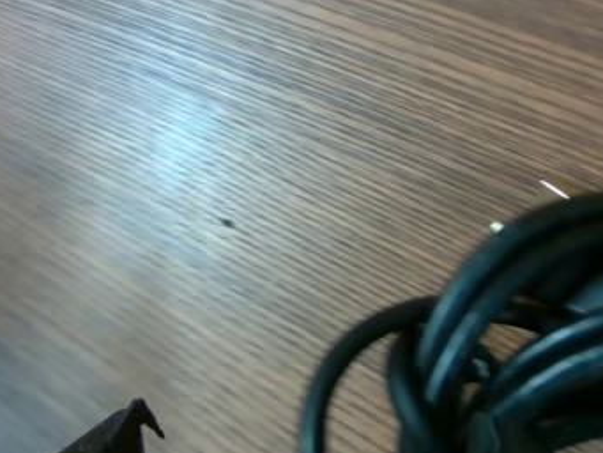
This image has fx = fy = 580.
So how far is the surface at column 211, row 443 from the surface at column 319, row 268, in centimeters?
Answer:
5.7 centimeters
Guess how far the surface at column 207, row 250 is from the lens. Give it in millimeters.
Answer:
171 millimeters
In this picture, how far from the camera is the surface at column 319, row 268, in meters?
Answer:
0.160 meters
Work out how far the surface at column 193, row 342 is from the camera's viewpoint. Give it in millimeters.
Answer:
167 millimeters
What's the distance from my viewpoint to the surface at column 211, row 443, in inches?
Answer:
6.3 inches
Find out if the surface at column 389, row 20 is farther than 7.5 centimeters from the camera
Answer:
yes
